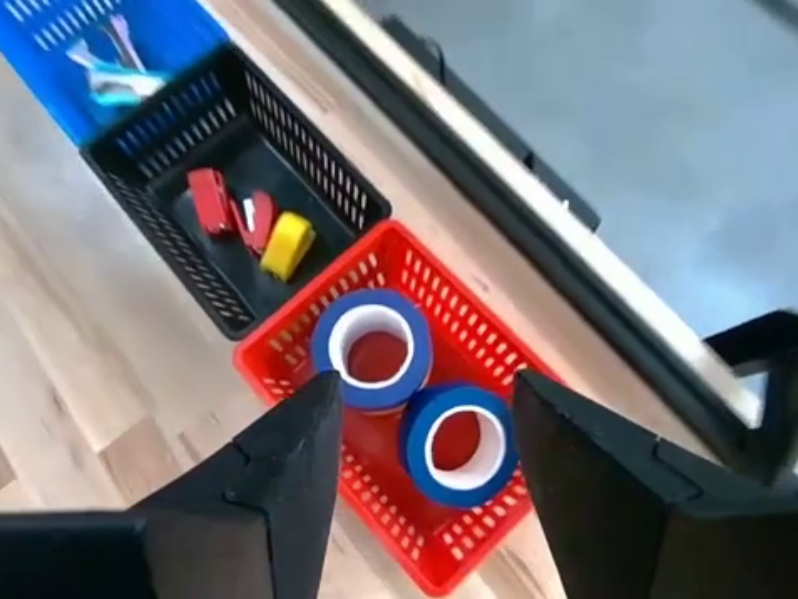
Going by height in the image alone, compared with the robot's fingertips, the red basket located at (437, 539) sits lower.
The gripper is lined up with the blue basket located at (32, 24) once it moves 260 millimetres to the left and 105 millimetres up.
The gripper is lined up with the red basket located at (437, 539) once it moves 20 millimetres to the right and 165 millimetres down.
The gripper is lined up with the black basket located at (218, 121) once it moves 121 millimetres to the left and 39 millimetres up.
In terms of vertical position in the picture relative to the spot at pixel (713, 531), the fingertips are further up.
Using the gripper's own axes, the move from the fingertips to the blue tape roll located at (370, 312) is 16 millimetres to the left, 52 millimetres down and 170 millimetres forward.
